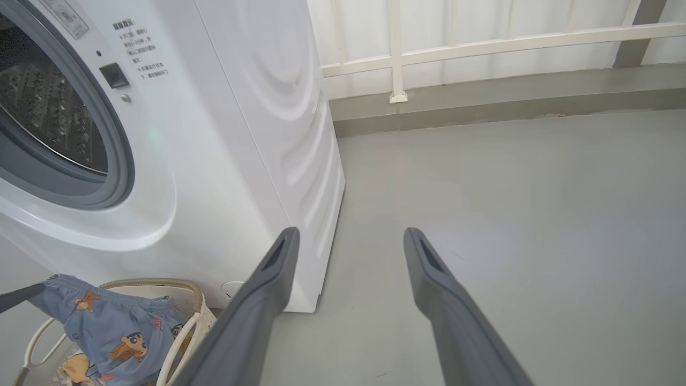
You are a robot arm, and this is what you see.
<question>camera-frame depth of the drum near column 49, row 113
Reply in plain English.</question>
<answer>Roughly 41.3 centimeters.</answer>
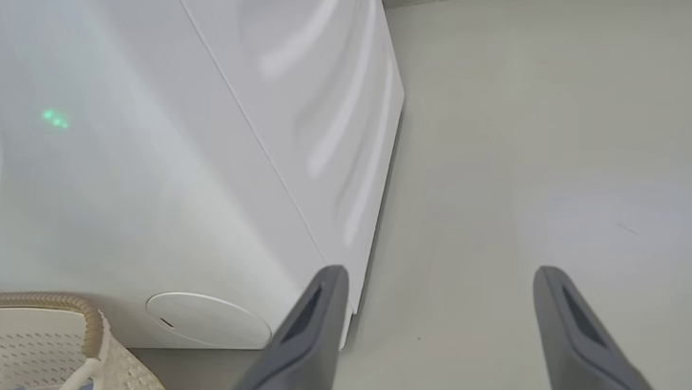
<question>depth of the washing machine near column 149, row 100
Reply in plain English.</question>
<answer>Roughly 24.6 centimeters.</answer>
